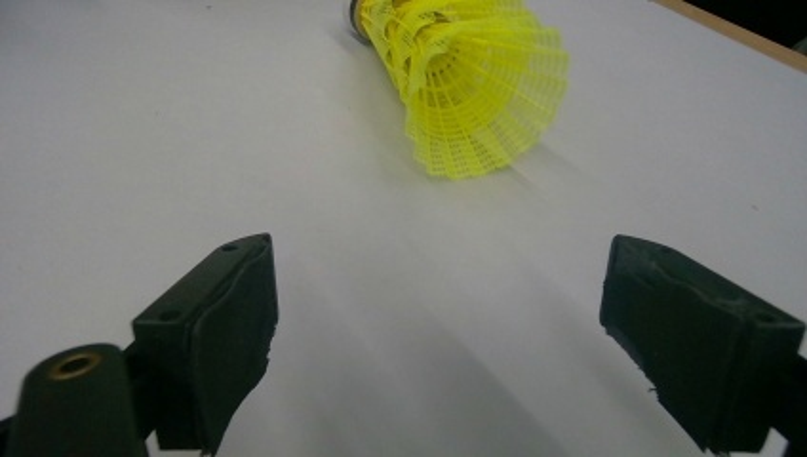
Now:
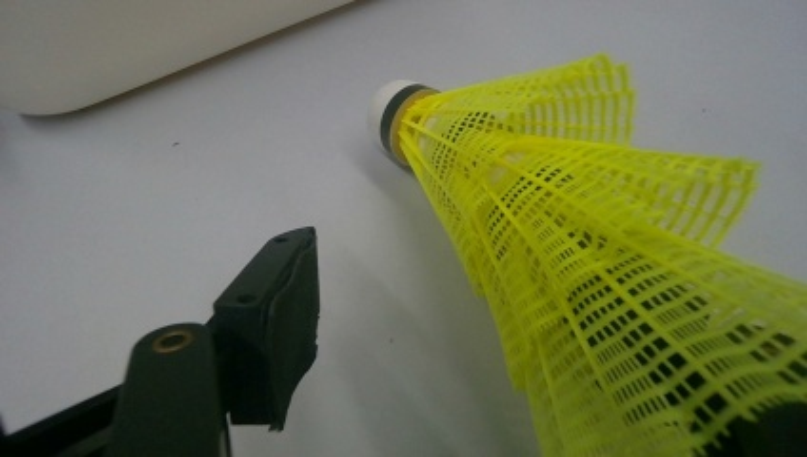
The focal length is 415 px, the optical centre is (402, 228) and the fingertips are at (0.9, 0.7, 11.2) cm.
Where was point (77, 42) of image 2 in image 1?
out of view
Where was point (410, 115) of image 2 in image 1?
[366, 3]
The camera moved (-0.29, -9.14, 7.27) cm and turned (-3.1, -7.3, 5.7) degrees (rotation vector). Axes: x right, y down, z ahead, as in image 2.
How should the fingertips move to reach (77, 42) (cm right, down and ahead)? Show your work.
Same point in image 1: out of view, so can't triangulate
Depth ≈ 15.6 cm
Right of the camera ≈ -12.4 cm
Down from the camera ≈ -7.0 cm
From the fingertips = (right, down, depth) − fingertips = (-12.4, -7.0, 15.6) − (0.9, 0.7, 11.2) = (-13.3, -7.7, 4.4) cm
Would the fingertips close on that exact spot? no
